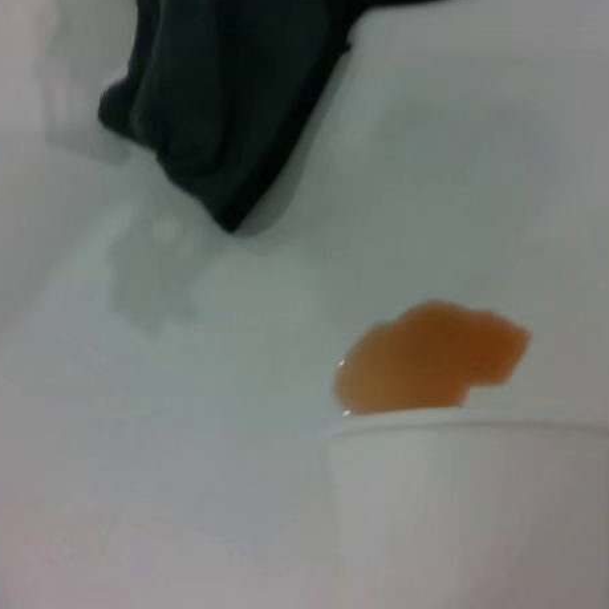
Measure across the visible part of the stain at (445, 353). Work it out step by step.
Physical size ≈ 5.8 cm
Opposite edges: (340, 364), (529, 346)
Size in the image = sqrt((529 - 340)^2 + (364 - 346)^2) = 190 px
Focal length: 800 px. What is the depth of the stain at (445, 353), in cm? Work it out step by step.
Depth = focal length * physical size / size in the image = 800 * 5.8 / 190 = 24.4 cm
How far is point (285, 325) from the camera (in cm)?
26.6
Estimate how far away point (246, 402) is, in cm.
26.0
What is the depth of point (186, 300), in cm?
27.9
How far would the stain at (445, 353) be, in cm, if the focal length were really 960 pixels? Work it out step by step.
Depth = focal length * physical size / size in the image = 960 * 5.8 / 190 = 29.3 cm
